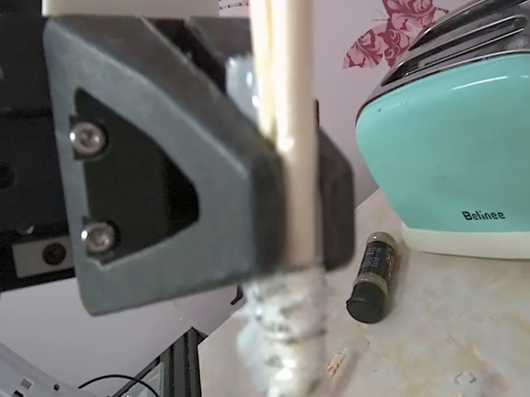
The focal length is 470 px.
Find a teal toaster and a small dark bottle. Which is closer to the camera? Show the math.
Teal toaster: at (526, 128), depth: about 36.7 cm
Small dark bottle: at (368, 300), depth: about 52.1 cm
Comparison: 36.7 < 52.1
Closer to the camera: teal toaster
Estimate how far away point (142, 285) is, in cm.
9.8
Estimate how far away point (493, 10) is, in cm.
44.9
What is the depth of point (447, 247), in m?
0.52
